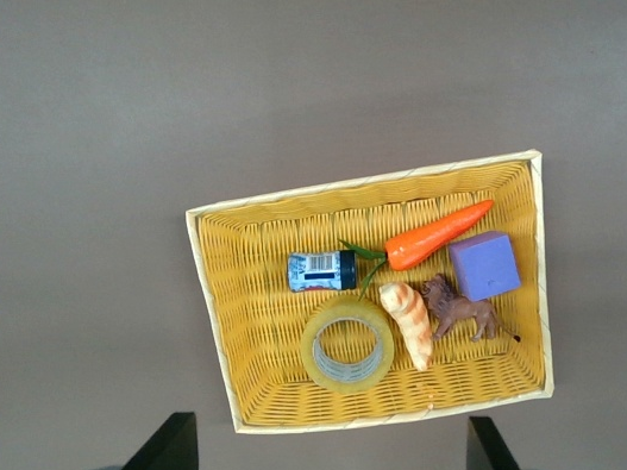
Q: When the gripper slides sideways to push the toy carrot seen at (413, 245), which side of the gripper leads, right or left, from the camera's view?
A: right
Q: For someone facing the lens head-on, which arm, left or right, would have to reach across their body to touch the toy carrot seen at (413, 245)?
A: right
